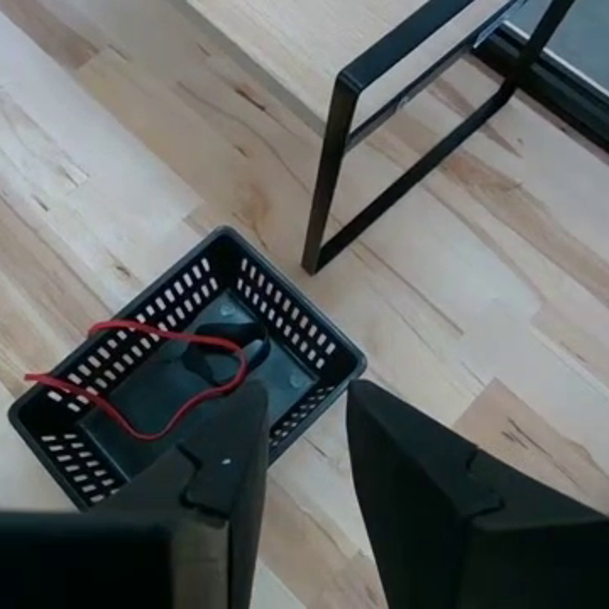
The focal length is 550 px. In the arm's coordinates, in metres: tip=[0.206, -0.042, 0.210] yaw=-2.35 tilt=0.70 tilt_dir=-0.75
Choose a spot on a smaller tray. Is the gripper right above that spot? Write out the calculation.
Smaller tray: at (224, 286)
Spot straight below the gripper: (283, 467)
Gap right in the picture ≈ -0.035 m
Gap up in the picture ≈ 0.108 m
Picture right, in the arm's axes = (cos(yaw), sin(yaw)) = (cos(-2.35), sin(-2.35)) = (-0.703, -0.711)
Picture up, in the arm's axes = (-sin(yaw), cos(yaw)) = (0.711, -0.703)
Move = gap right * picture right + gap up * picture up = -0.035 * (-0.703, -0.711) + 0.108 * (0.711, -0.703) = (0.101, -0.051) m
New position = tip + move = (0.206, -0.042) + (0.101, -0.051) = (0.307, -0.093) m
Distance to move = sqrt(0.101^2 + (-0.051)^2) = 0.113 m
Lined up (within 0.02 m)? 0.113 >= 0.02, so no
